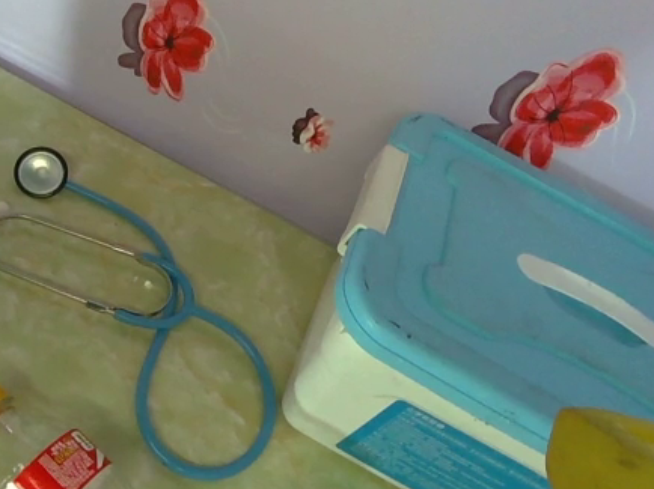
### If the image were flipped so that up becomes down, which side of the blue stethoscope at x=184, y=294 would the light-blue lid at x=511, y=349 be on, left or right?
right

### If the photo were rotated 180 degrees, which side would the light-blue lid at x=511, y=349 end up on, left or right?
left

